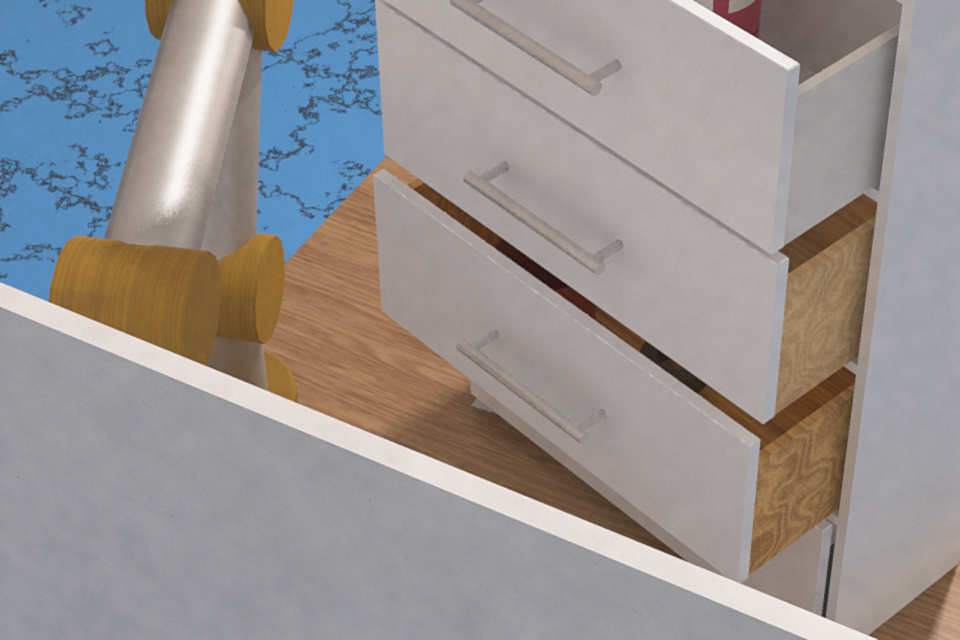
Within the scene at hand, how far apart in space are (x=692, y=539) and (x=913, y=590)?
29.1 centimetres

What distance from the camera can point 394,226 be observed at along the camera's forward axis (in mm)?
1973

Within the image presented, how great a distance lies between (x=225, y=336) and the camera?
6.868 feet

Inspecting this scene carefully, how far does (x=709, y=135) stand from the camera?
158.7cm

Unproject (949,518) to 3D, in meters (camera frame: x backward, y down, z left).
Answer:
(-2.010, 0.170, -0.402)

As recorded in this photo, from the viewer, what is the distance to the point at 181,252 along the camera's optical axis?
177.6 centimetres

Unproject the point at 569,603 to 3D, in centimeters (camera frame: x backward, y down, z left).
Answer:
(-150.2, 18.1, -5.7)

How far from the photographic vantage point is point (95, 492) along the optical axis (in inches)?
67.67

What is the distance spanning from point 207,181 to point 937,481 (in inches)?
25.62

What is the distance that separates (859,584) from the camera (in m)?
1.950

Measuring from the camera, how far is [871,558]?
194.0 cm

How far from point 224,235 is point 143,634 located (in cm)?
40.4

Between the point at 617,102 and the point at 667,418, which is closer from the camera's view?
the point at 617,102

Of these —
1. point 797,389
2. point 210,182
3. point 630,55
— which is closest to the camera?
point 630,55

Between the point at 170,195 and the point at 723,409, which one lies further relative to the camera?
the point at 723,409

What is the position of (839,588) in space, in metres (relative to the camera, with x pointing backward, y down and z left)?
(-1.926, 0.220, -0.295)

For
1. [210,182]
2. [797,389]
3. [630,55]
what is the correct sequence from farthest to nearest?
1. [210,182]
2. [797,389]
3. [630,55]

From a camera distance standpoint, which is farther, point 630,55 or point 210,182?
point 210,182

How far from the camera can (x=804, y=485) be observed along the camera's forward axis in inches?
71.71

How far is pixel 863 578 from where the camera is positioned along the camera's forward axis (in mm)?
1950

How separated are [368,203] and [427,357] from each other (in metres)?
0.242

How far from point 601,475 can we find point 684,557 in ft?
0.657

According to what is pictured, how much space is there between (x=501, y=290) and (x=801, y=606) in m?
0.371
